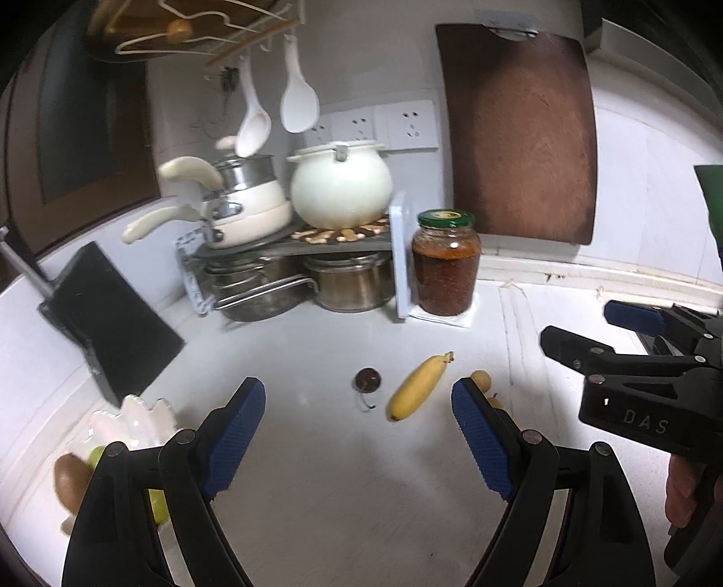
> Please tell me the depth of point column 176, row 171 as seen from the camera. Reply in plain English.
Its depth is about 0.233m.
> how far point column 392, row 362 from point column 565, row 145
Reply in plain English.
approx 0.442m
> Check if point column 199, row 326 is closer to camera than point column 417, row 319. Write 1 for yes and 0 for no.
0
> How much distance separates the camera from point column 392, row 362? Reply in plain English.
I'd estimate 0.335m.
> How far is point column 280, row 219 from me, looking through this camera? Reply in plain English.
I'd estimate 0.425m.
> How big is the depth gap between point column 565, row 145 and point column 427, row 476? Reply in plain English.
About 0.097m.
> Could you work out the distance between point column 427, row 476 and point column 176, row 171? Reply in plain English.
~0.395m
